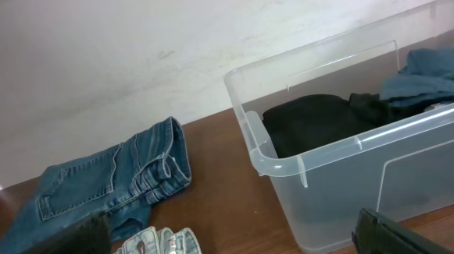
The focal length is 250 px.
gripper pushed 200 mm where it points... still short of the container at pixel x=403, y=169?
Answer: no
Would a 120 mm advance of the TCP along its approach vector fall short of the denim at pixel x=119, y=180?
Answer: yes
How far should you strafe to line up with the container at pixel x=403, y=169?
Answer: right 140 mm
If I wanted my jaws lined up with the denim at pixel x=119, y=180, how far would I slide sideways?
Answer: left 187 mm
